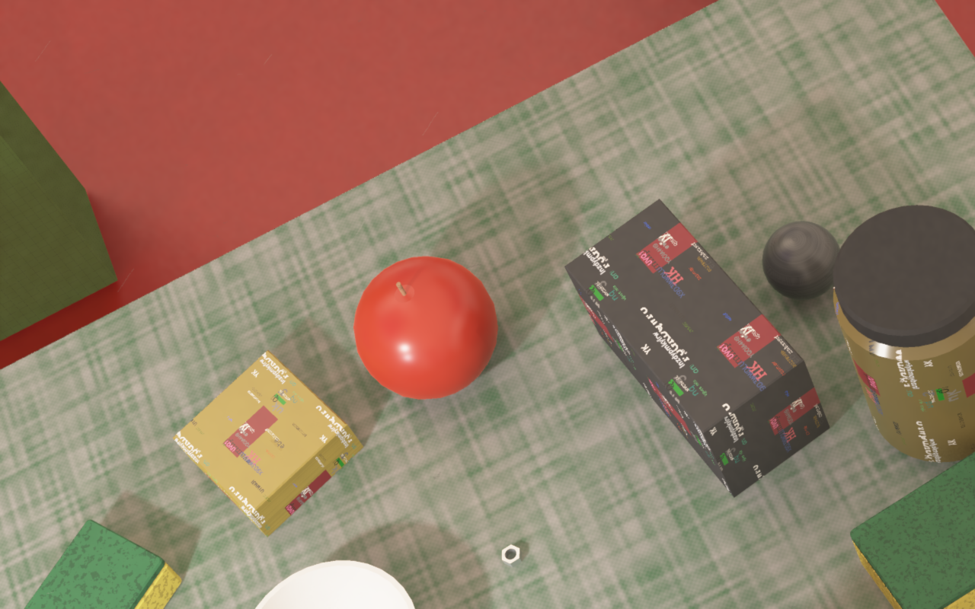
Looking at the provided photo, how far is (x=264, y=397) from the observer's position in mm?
1358

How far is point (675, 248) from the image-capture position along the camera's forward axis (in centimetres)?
127.1

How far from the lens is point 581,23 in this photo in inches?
96.60

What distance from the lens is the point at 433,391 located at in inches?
52.00

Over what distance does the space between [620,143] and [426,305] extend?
181 millimetres

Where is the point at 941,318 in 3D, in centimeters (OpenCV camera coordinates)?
(21.3, 0.7, 113.5)

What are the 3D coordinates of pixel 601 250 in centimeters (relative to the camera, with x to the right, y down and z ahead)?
(6.0, -2.8, 128.5)

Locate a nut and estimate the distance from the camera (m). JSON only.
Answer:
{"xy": [508, 552], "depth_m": 1.290}

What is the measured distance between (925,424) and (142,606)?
0.435 m

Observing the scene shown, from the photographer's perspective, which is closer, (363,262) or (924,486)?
(924,486)

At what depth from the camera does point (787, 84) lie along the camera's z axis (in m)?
1.398

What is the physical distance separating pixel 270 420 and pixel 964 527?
0.393m

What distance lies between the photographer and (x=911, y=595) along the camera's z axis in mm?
1174

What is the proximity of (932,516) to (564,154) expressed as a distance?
1.132ft

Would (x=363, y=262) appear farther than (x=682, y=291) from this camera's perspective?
Yes

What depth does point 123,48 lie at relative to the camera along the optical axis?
262.8 cm

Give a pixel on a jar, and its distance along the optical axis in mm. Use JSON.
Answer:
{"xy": [912, 326], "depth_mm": 1138}

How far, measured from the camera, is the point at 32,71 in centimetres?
265.1

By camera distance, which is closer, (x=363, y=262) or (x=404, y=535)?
(x=404, y=535)
